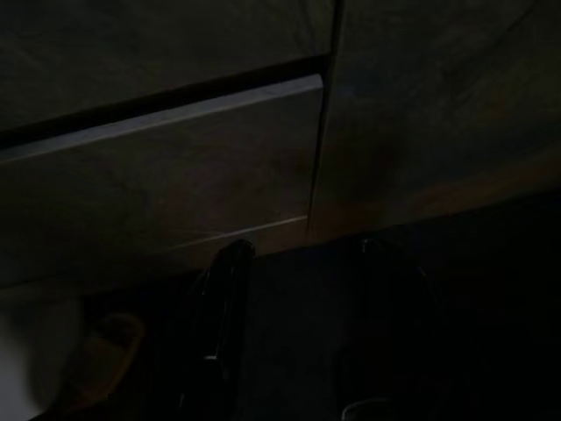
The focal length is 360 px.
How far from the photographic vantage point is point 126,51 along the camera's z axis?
11.2 centimetres

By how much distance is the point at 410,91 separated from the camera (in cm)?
17.9

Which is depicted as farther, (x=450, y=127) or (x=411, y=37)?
(x=450, y=127)

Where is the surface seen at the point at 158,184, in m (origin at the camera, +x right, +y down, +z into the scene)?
(-0.078, -0.014, 0.223)

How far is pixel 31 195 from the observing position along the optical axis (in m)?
0.19

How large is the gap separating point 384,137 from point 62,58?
0.18 m

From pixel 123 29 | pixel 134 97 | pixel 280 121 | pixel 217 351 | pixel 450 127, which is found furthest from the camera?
pixel 450 127

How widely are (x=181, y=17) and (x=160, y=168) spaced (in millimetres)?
109

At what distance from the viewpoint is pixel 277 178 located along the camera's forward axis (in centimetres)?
26.7

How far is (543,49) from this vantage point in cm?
16.5

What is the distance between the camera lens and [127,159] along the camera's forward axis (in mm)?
179

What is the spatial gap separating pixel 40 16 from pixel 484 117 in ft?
0.77

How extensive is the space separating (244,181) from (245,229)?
17.1cm

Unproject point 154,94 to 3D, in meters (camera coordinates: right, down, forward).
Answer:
(-0.049, -0.043, 0.137)

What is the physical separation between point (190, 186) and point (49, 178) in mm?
82

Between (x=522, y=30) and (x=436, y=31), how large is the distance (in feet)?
0.14

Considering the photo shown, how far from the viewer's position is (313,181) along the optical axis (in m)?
0.29

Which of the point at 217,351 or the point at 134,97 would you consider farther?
the point at 134,97

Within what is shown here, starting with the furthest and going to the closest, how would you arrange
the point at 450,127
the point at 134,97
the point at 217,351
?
the point at 450,127, the point at 134,97, the point at 217,351

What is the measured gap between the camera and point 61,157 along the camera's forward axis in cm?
16.2

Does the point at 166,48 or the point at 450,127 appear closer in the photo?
the point at 166,48

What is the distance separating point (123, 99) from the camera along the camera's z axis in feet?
0.44

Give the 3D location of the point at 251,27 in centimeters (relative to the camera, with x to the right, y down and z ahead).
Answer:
(-1.0, -5.8, 11.5)
